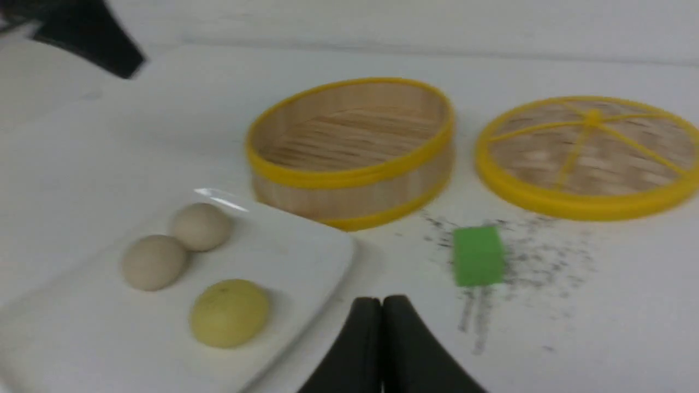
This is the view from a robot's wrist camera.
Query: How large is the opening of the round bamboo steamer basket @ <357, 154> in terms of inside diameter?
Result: Around 0.215 metres
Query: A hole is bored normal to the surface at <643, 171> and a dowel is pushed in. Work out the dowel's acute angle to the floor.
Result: Around 76°
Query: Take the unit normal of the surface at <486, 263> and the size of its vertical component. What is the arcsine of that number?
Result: Around 1°
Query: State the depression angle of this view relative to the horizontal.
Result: Around 34°
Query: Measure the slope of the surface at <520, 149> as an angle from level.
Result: Around 14°
